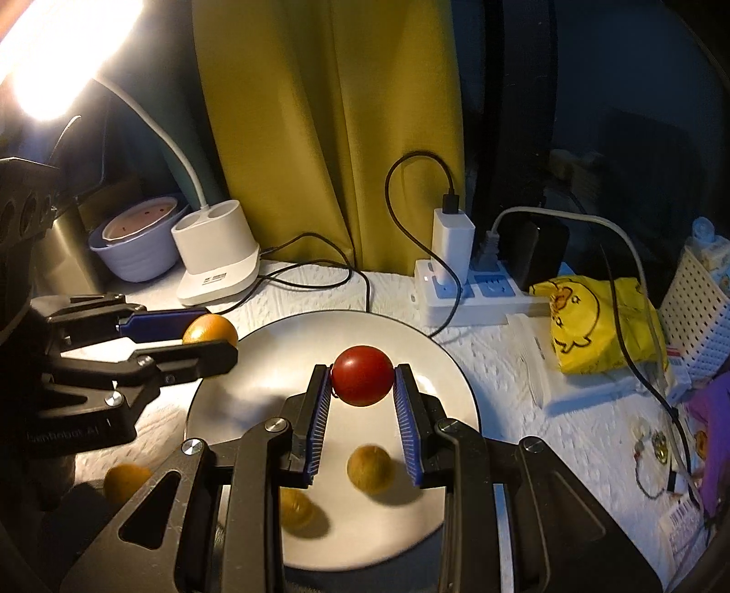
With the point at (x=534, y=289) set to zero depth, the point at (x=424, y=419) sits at -122 millimetres.
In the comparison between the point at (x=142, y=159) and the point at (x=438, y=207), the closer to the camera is the point at (x=438, y=207).
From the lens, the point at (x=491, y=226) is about 263 millimetres away.
